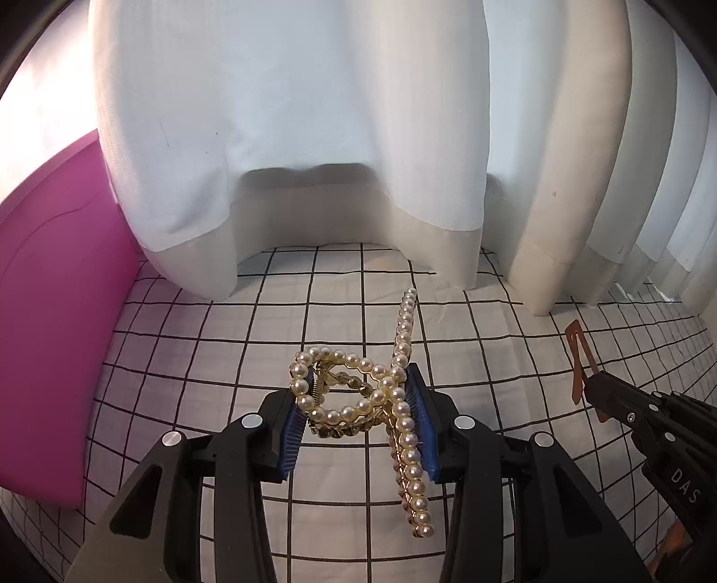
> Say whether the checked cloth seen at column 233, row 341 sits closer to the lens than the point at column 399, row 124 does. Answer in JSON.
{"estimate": false}
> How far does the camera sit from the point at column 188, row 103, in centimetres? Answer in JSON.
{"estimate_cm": 13.0}
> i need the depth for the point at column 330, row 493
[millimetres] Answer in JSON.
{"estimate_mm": 138}
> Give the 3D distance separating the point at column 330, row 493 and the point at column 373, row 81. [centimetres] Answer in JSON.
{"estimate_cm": 27.3}
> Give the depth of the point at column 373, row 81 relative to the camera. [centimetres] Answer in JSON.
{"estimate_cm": 14.7}
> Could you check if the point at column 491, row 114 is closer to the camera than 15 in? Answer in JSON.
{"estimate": true}
